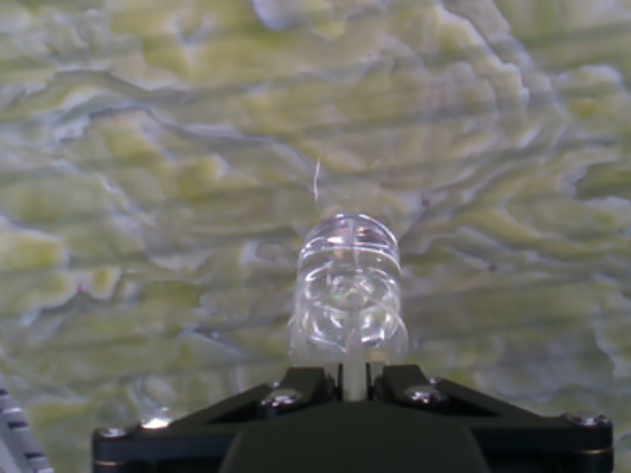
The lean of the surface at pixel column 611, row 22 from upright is 90°.
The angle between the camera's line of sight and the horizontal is 55°.
